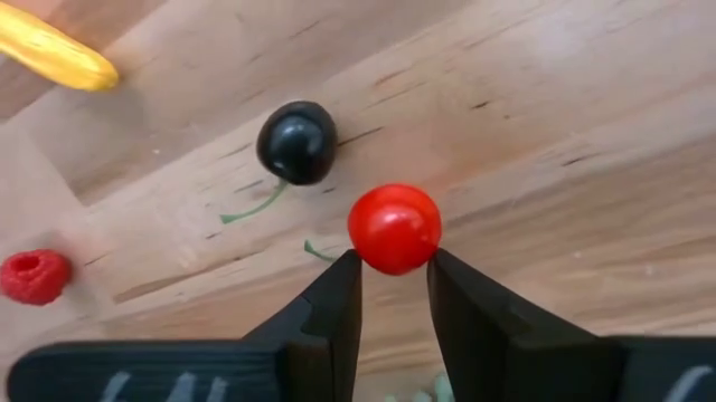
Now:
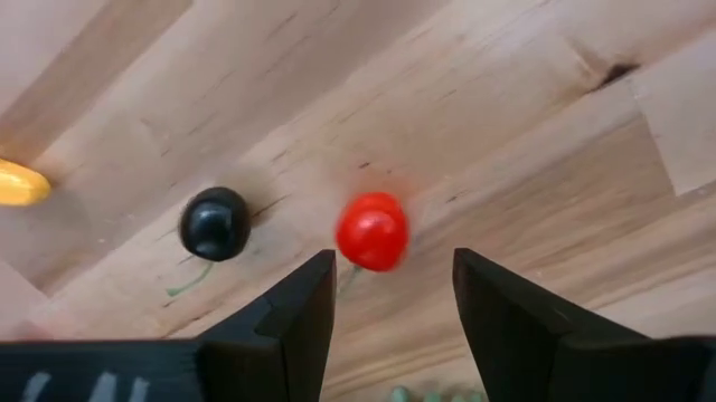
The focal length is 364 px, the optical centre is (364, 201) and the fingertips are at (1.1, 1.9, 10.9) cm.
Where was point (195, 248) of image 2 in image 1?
[273, 164]
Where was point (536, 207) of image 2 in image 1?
[673, 186]
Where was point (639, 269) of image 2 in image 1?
out of view
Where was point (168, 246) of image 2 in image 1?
[230, 167]
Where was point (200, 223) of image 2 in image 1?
[286, 136]
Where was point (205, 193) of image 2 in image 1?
[294, 106]
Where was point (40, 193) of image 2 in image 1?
[108, 81]
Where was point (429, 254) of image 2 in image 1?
[529, 222]
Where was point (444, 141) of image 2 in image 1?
[583, 89]
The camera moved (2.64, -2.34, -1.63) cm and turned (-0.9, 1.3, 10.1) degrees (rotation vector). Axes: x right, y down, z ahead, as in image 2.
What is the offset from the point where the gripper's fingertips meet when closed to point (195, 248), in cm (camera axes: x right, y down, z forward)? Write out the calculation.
In image 1: (273, 164)
Lens distortion: small
Without the rotation = (273, 164) rotated by (0.9, -1.3, -10.1) degrees = (258, 175)
Parallax in y = 175 - 248 = -73 px
Pixels from centre = 175 - 201 = -26 px
Depth = (focal length * move down - pixels from centre * move ahead) / parallax = (364 * (-2.34) - (-26) * (-1.63)) / (-73) = (-851.76 - 42.38) / (-73) = -894.14 / (-73) = 12.2 cm
Right of the camera = (x - centre x) * depth / focal length = (195 - 364) * 12.2 / 364 = -5.7 cm
Down from the camera = (y - centre y) * depth / focal length = (248 - 201) * 12.2 / 364 = 1.6 cm
From the fingertips = (right, down, depth) - fingertips = (-5.7, 1.6, 12.2) - (1.1, 1.9, 10.9) = (-6.8, -0.3, 1.3) cm
Between the fingers? no
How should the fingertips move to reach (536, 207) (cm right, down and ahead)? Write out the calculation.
In image 1: (673, 186)
Lens distortion: small
Without the rotation = (673, 186) rotated by (0.9, -1.3, -10.1) degrees = (652, 128)
Parallax in x = 652 - 536 = 116 px
Pixels from centre = 652 - 364 = 288 px
Depth = (focal length * move right - pixels from centre * move ahead) / parallax = (364 * 2.64 - 288 * (-1.63)) / 116 = (960.96 - (-469.44)) / 116 = 1430.4 / 116 = 12.3 cm
Right of the camera = (x - centre x) * depth / focal length = (536 - 364) * 12.3 / 364 = 5.8 cm
Down from the camera = (y - centre y) * depth / focal length = (207 - 201) * 12.3 / 364 = 0.2 cm
From the fingertips = (right, down, depth) - fingertips = (5.8, 0.2, 12.3) - (1.1, 1.9, 10.9) = (4.7, -1.7, 1.4) cm
Between the fingers? no
